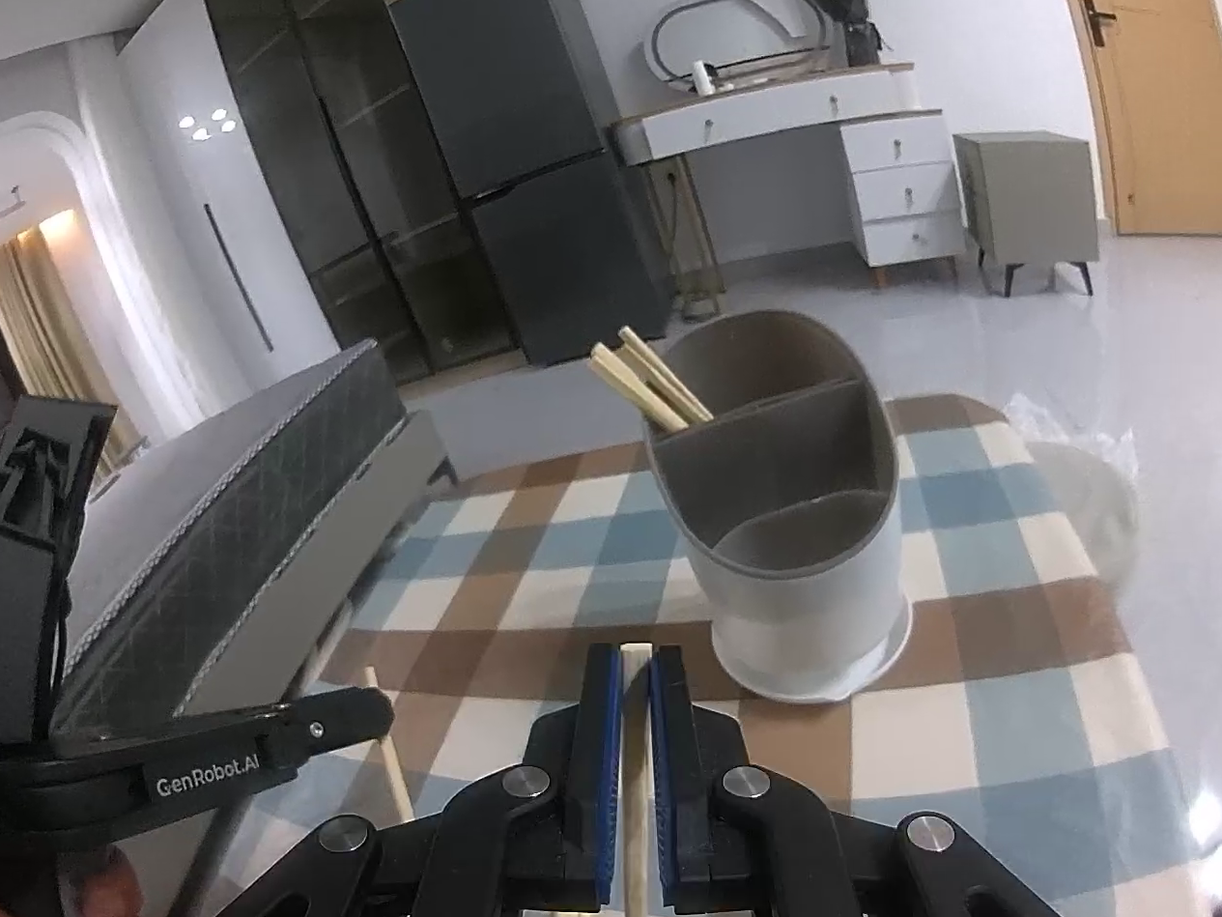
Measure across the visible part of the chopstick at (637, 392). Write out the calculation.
Actual size ≈ 5.5 cm
Edge pixels: (592, 352), (678, 429)
Size in the image = √((678 - 592)² + (429 - 352)²) = 115 px
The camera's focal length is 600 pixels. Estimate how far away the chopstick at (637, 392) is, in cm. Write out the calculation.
Depth = focal length · actual size / size in the image = 600 · 5.5 / 115 = 28.7 cm
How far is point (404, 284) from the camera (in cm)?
197.4
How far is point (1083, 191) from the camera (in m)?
1.134
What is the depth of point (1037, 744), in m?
0.228
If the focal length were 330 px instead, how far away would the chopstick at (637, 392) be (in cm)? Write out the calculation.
Depth = focal length · actual size / size in the image = 330 · 5.5 / 115 = 15.8 cm
